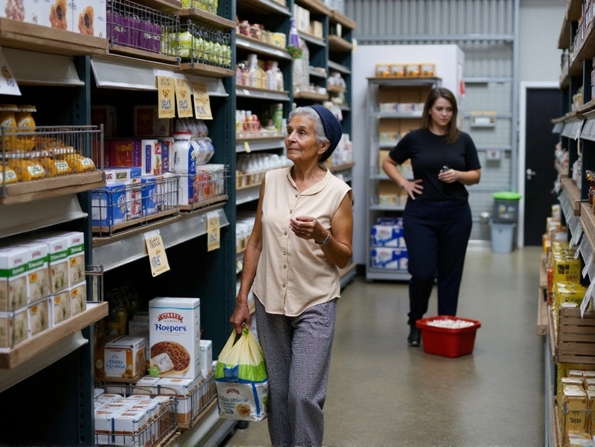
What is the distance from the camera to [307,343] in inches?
127

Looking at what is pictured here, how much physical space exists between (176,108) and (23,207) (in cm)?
195

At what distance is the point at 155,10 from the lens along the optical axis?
12.3 feet

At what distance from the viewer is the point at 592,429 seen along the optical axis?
3217mm

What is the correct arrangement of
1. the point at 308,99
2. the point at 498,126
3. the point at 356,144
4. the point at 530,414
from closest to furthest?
the point at 530,414 → the point at 308,99 → the point at 356,144 → the point at 498,126

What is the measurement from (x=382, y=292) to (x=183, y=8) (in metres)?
5.24

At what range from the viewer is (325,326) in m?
3.25

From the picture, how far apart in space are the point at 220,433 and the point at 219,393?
1.05 m

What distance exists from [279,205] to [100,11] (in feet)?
3.35

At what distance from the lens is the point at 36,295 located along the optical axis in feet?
7.78

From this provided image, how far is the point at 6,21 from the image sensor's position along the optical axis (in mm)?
2128

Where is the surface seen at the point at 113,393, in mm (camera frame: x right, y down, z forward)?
(-840, 773, 3716)

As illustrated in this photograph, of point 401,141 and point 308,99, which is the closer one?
point 401,141

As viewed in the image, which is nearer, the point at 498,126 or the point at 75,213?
the point at 75,213

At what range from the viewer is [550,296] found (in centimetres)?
502

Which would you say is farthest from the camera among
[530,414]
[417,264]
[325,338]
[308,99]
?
[308,99]

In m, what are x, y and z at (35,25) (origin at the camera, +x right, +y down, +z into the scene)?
(-0.73, -0.55, 2.28)

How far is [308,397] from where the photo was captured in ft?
10.5

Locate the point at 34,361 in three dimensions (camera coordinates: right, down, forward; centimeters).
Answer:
(-82, 43, 253)

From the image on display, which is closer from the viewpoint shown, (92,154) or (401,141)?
(92,154)

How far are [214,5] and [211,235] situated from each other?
1.24 metres

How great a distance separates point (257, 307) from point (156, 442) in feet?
2.36

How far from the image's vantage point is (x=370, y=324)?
7093 millimetres
